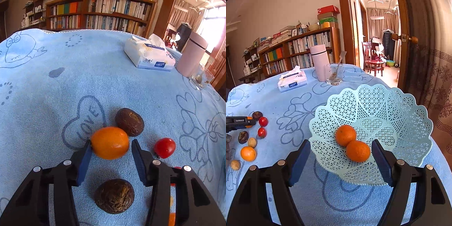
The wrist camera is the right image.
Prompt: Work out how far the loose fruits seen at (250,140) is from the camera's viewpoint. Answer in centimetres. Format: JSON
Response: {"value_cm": 19.0}

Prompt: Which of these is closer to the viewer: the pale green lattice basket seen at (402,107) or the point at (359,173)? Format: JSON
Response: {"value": "point at (359,173)"}

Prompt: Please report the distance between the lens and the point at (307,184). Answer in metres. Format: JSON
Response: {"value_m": 0.140}

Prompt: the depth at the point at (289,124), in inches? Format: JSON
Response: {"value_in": 10.0}

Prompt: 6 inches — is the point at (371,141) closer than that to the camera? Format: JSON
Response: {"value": false}

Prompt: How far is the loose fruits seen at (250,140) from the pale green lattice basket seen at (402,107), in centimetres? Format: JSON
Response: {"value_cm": 36.2}

